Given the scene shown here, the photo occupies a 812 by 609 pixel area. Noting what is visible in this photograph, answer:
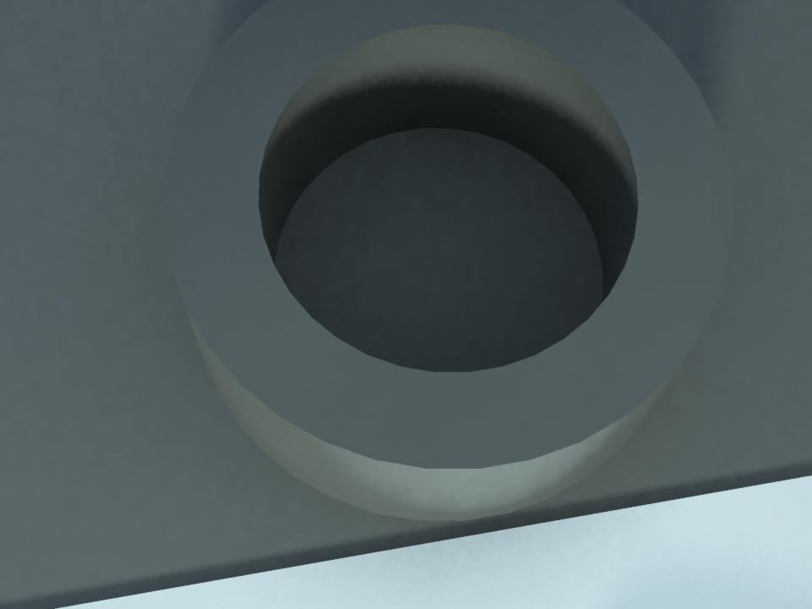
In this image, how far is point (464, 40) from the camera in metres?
0.32

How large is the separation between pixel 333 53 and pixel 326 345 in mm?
63

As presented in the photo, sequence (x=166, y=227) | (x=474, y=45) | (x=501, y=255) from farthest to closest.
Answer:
(x=501, y=255)
(x=474, y=45)
(x=166, y=227)

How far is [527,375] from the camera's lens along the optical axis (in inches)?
11.29

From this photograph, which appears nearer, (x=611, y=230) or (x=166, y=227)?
(x=166, y=227)

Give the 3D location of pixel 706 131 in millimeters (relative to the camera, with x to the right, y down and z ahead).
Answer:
(61, -35, 305)

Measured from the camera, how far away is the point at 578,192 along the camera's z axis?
0.35 metres

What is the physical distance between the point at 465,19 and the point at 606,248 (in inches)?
2.48

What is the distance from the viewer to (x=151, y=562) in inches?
12.64

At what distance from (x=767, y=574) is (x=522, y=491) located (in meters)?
0.06

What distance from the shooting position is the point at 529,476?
0.972 feet

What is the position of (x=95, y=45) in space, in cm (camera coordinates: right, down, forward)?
(-7.5, -6.3, 36.3)

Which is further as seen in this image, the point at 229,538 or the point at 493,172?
the point at 493,172

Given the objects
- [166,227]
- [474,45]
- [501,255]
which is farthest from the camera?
[501,255]

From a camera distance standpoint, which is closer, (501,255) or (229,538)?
(229,538)

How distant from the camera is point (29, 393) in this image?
0.33 m

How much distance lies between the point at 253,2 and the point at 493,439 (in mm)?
142

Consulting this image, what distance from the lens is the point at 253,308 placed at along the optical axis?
11.43 inches

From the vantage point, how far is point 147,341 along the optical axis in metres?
0.34

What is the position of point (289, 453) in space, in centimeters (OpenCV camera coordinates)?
(-2.4, 3.1, 30.9)

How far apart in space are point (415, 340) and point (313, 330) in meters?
0.05

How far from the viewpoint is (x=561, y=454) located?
0.29 meters

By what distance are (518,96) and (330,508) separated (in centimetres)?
10.0
